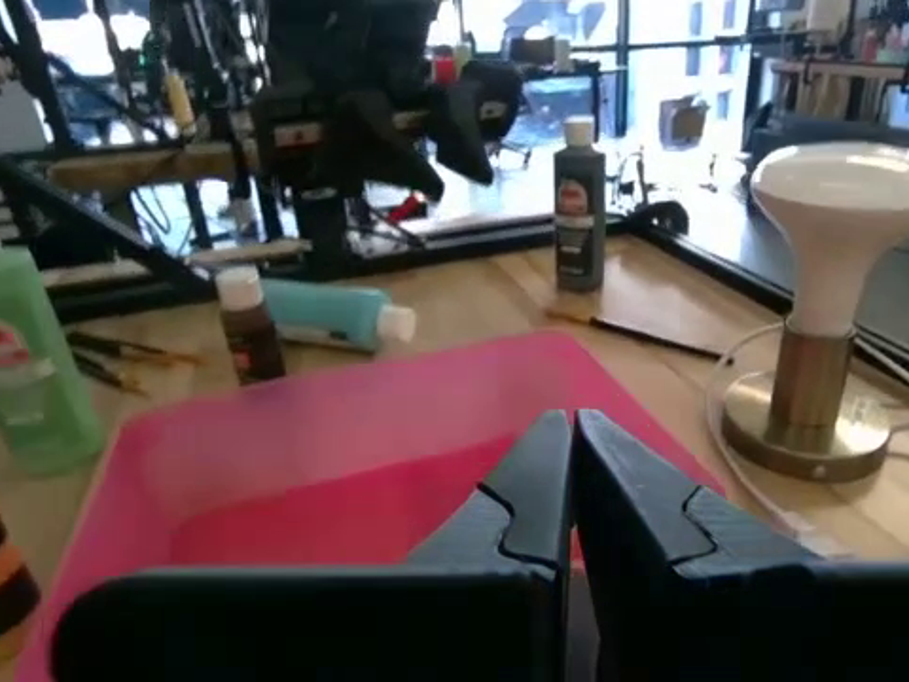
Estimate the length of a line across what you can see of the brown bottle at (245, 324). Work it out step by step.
True size ≈ 3.2 cm
Endpoints: (224, 331), (271, 318)
Size in the image = √((271 − 224)² + (331 − 318)²) = 49 px
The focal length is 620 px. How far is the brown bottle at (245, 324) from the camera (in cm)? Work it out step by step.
Depth = focal length × true size ÷ size in the image = 620 × 3.2 ÷ 49 = 40.5 cm
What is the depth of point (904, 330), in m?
2.283
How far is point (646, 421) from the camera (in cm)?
30.3
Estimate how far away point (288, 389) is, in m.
0.346
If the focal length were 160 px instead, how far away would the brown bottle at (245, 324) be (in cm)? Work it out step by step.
Depth = focal length × true size ÷ size in the image = 160 × 3.2 ÷ 49 = 10.4 cm
